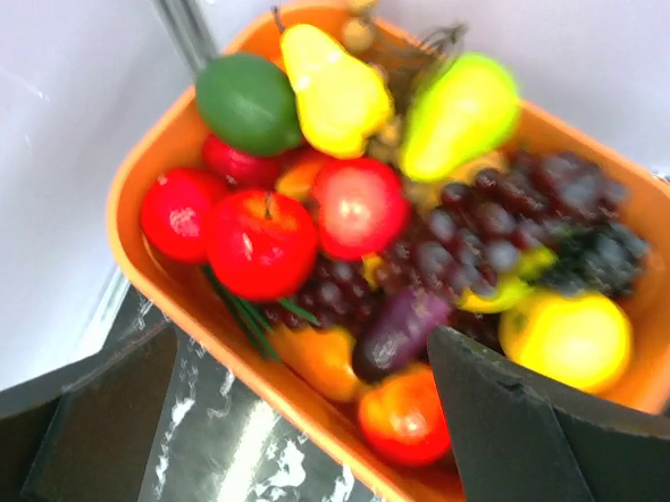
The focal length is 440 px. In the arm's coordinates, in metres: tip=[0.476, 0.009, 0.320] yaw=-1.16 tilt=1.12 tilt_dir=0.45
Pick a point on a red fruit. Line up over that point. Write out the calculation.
Red fruit: at (262, 232)
Where the gripper would land: (327, 368)
Error right in the picture ≈ -0.036 m
Error up in the picture ≈ 0.079 m
Picture right, in the arm's axes = (cos(yaw), sin(yaw)) = (cos(-1.16), sin(-1.16)) = (0.399, -0.917)
Picture up, in the arm's axes = (-sin(yaw), cos(yaw)) = (0.917, 0.399)
Move = error right × picture right + error up × picture up = -0.036 × (0.399, -0.917) + 0.079 × (0.917, 0.399) = (0.058, 0.065) m
Target = tip + move = (0.476, 0.009) + (0.058, 0.065) = (0.534, 0.074) m
Length of the move = √(0.058² + 0.065²) = 0.087 m
Lined up before the move (within 0.02 m)? 0.087 ≥ 0.02, so no
